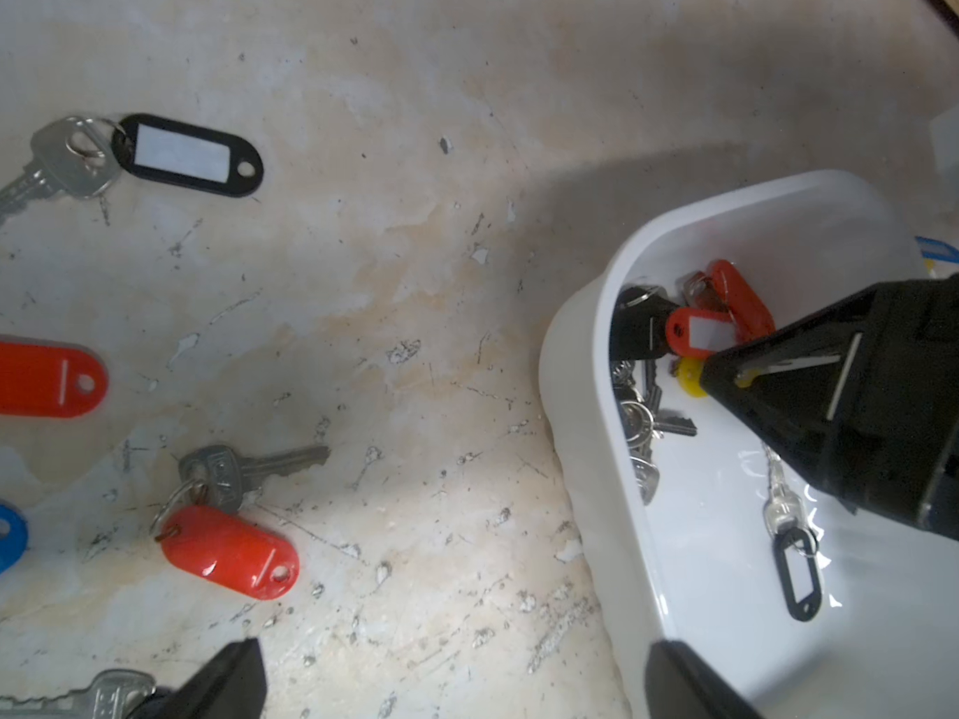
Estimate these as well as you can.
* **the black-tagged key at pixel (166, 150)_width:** 0.022 metres
